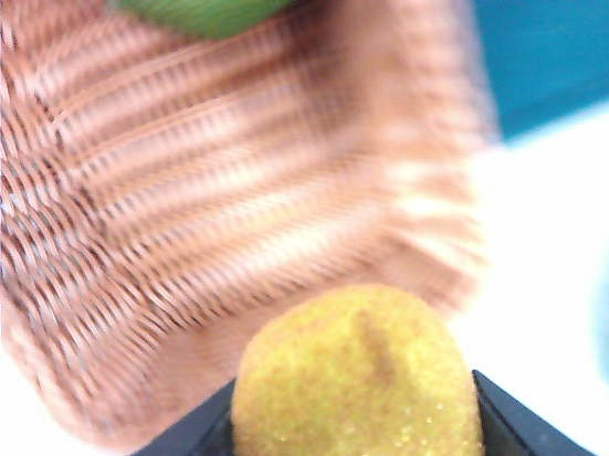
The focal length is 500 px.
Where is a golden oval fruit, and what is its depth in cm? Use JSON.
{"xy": [359, 410], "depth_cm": 9.1}
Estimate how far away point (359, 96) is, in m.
0.218
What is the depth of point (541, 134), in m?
0.262
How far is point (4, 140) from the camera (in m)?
0.216
